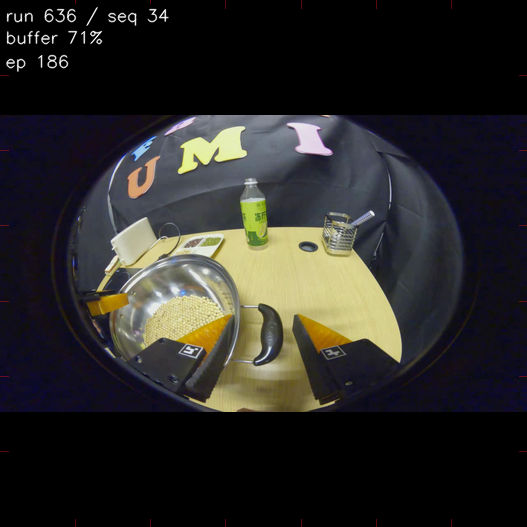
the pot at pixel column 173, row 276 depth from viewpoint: 0.228m.
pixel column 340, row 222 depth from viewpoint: 0.265m.
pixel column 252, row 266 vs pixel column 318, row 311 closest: Pixel column 318, row 311.
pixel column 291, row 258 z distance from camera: 0.323m.
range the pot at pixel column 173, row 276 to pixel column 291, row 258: 0.280m.
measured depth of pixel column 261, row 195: 0.280m.
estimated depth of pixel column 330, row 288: 0.232m.
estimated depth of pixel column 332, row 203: 0.512m.
